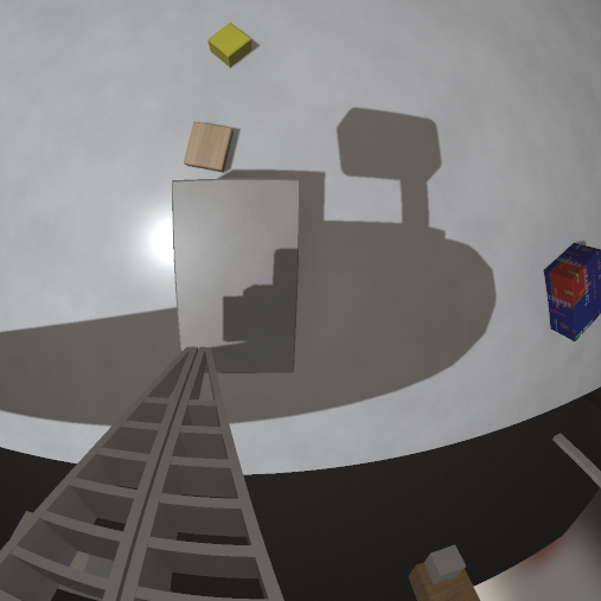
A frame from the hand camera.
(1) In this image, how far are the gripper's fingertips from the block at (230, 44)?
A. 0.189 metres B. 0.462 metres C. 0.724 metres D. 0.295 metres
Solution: A. 0.189 metres
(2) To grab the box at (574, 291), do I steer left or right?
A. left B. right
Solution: B. right
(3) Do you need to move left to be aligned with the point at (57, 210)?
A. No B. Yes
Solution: B. Yes
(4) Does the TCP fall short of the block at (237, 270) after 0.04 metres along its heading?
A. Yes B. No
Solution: A. Yes
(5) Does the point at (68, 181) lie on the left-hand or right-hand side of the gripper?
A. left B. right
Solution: A. left
